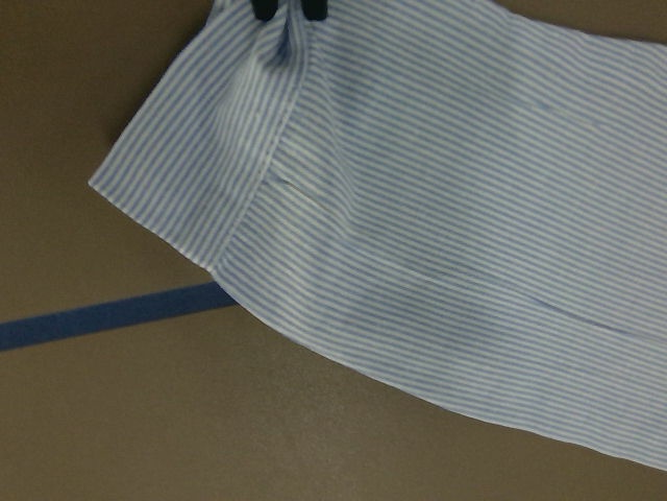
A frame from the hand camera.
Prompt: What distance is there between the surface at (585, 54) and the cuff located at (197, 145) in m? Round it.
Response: Approximately 0.14 m.

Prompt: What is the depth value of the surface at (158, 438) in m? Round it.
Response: The camera is 0.18 m from the surface at (158, 438).

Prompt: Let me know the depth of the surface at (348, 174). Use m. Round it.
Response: It's roughly 0.17 m from the lens.

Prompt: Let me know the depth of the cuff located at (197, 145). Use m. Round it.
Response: I'd say 0.16 m.

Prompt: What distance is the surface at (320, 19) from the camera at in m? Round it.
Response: 0.15 m.

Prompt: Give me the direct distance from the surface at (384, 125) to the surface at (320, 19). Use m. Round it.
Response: They're about 0.04 m apart.

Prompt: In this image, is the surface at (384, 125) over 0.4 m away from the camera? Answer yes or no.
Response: no

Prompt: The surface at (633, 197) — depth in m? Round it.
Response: It's 0.18 m away.

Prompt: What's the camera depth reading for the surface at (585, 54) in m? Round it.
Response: 0.17 m, roughly.

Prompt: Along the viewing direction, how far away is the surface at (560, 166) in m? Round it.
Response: I'd say 0.18 m.

